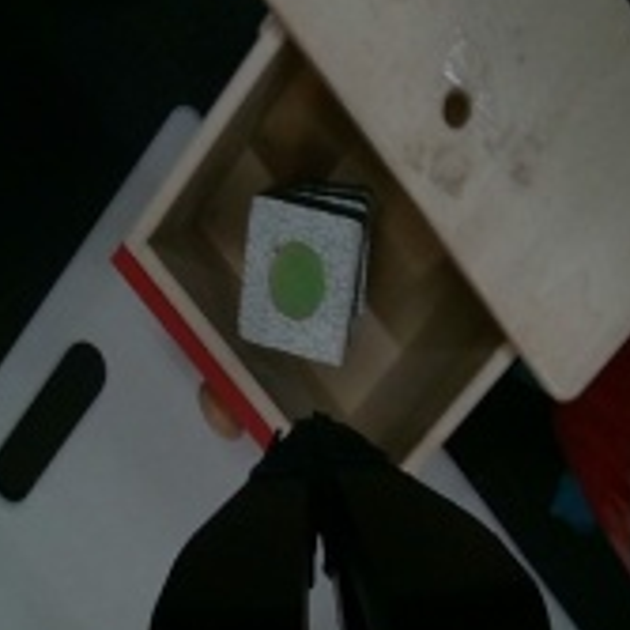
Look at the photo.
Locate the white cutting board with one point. (141,556)
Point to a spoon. No spoon in view.
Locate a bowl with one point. Bowl not found.
